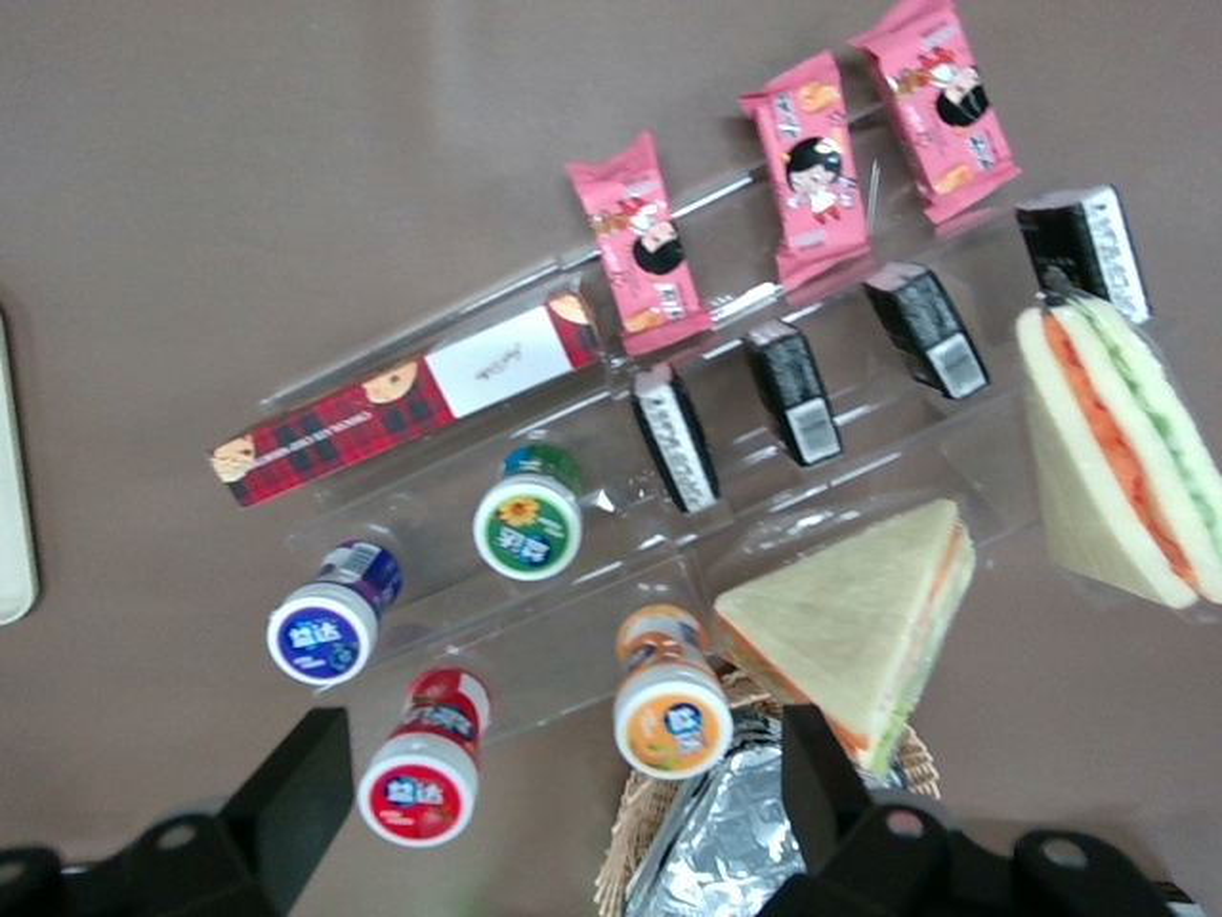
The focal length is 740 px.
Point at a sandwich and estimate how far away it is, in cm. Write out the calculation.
Position in the image: (842, 629)
Edge pixels: (827, 548), (906, 724)
Size in the image = √((906 − 827)² + (724 − 548)²) = 193 px
True size ≈ 9.6 cm
Distance = focal length × true size / size in the image = 740 × 9.6 / 193 = 36.8 cm
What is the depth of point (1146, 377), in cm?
33.4
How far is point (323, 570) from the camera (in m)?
0.44
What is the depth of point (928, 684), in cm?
60.4
